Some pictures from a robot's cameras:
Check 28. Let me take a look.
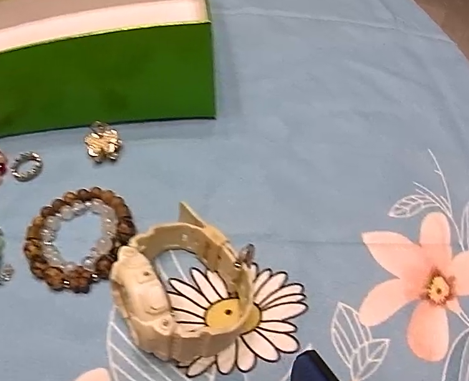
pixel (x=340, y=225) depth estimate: 212 mm.
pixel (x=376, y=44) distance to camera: 342 mm.
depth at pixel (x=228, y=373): 160 mm.
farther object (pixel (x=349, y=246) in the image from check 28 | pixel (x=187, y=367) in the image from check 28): Pixel (x=349, y=246) in the image from check 28.
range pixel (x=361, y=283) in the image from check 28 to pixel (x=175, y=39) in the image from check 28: 166 mm.
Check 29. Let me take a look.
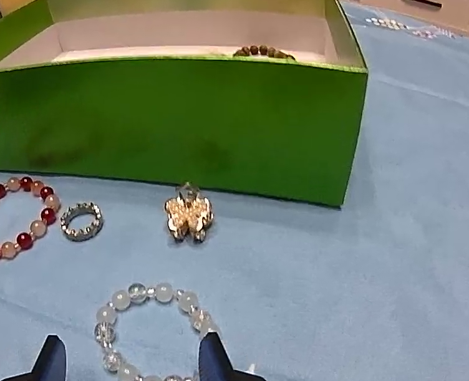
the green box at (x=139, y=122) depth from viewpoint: 177 mm.
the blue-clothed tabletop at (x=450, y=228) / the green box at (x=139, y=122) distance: 170 mm.
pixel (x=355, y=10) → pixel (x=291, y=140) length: 405 mm.
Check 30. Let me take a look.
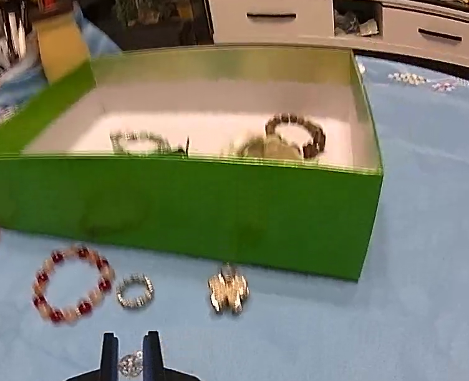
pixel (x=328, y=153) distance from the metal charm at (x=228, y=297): 175 mm.
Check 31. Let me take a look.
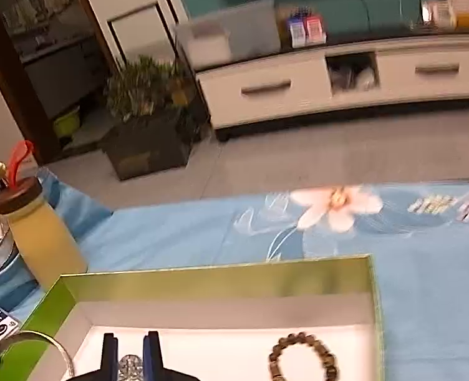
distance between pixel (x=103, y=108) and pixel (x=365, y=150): 2692 mm.
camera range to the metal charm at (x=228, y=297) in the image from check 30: 197 mm.
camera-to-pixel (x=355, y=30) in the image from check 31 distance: 1822 mm.
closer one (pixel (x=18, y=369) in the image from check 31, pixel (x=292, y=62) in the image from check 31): Pixel (x=18, y=369) in the image from check 31.
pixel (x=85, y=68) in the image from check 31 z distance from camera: 3466 mm.
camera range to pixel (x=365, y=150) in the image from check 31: 1544 mm.
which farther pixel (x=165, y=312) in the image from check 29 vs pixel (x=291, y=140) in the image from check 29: Pixel (x=291, y=140) in the image from check 29.
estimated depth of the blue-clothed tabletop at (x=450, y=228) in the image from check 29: 184 mm.
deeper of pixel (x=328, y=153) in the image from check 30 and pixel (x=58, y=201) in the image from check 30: Pixel (x=328, y=153) in the image from check 30.
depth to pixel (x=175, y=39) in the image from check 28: 207 mm.
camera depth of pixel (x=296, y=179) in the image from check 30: 182 mm.
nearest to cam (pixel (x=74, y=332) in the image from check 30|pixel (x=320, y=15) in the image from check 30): Pixel (x=74, y=332) in the image from check 30.
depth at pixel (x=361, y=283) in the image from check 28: 191 mm.
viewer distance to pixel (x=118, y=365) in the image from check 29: 127 mm.
